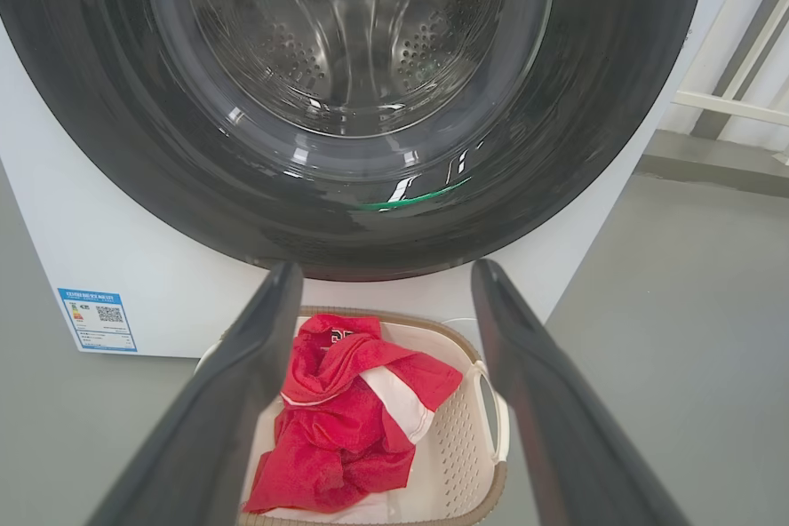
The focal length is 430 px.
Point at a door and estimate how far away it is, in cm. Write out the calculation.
Location: (599, 115)
Edges: (36, 87), (662, 87)
Span in pixels = 662 - 36 = 626 px
Actual span ~ 47.7 cm
Depth = focal length * actual span / span in pixels = 430 * 47.7 / 626 = 32.8 cm
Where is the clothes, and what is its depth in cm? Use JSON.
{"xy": [350, 427], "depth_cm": 42.8}
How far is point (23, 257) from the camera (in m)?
0.670
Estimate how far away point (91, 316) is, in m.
0.513
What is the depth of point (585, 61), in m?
0.330
